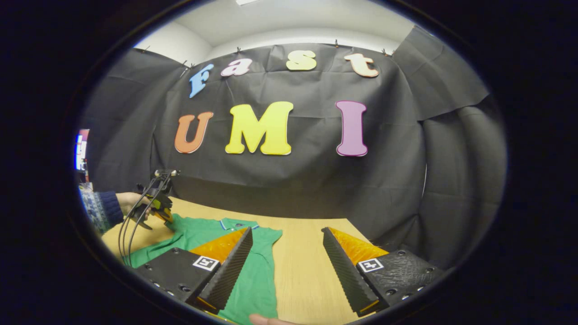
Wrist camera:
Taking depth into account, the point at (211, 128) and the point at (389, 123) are 99.9 centimeters apart.
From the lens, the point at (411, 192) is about 52.4 centimeters away.
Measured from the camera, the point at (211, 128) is 73.3 centimeters away.
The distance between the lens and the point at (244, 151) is 69.2 centimeters.
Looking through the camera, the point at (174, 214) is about 49.1 centimeters away.
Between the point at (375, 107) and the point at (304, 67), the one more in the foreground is the point at (375, 107).
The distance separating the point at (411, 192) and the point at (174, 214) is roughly 118.2 centimeters.
